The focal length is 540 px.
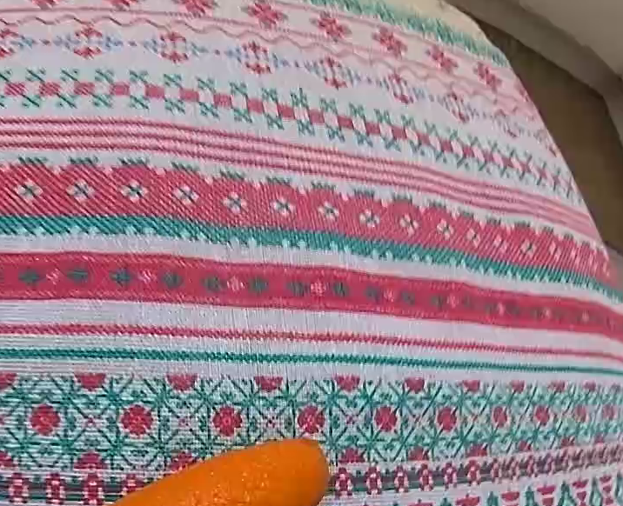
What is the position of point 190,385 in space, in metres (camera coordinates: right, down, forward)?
(-0.030, 0.033, 0.127)

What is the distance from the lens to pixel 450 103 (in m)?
0.23

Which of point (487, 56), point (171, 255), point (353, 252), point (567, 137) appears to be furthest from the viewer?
point (567, 137)

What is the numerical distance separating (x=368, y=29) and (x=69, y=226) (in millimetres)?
167

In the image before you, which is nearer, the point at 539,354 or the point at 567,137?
the point at 539,354

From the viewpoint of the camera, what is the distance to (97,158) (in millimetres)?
147

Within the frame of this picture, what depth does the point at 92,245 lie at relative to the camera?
13.5cm

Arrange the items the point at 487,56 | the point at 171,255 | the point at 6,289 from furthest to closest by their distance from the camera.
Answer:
1. the point at 487,56
2. the point at 171,255
3. the point at 6,289

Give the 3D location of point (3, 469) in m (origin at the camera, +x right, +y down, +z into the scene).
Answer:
(-0.070, 0.048, 0.101)

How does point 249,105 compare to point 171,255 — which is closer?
point 171,255

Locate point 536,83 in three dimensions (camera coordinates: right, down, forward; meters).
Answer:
(0.396, -0.304, 0.834)

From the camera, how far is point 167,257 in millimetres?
141

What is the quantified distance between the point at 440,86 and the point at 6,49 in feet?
0.58

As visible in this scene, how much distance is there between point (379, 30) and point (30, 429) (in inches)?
8.63

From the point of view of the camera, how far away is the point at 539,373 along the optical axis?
0.18 metres

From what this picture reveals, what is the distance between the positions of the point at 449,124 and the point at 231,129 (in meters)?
0.10

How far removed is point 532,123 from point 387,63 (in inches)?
3.43

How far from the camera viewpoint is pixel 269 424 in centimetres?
13.1

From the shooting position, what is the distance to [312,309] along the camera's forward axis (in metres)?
0.15

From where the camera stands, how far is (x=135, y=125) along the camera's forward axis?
15.8 cm

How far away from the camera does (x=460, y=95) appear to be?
23.6 cm

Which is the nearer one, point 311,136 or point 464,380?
point 464,380

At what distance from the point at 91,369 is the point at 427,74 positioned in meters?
0.19
